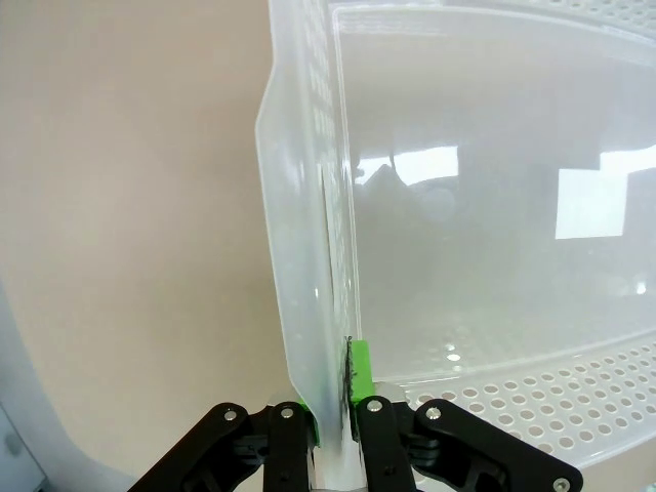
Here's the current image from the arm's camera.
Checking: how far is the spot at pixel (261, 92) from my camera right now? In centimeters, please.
Approximately 19.3cm

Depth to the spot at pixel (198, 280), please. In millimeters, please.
Approximately 240mm

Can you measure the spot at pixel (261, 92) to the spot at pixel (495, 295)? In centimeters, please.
Approximately 17.2cm

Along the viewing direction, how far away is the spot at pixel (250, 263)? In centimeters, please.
Approximately 22.8cm

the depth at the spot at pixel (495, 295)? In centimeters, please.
Approximately 18.9cm

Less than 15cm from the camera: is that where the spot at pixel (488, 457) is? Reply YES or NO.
YES

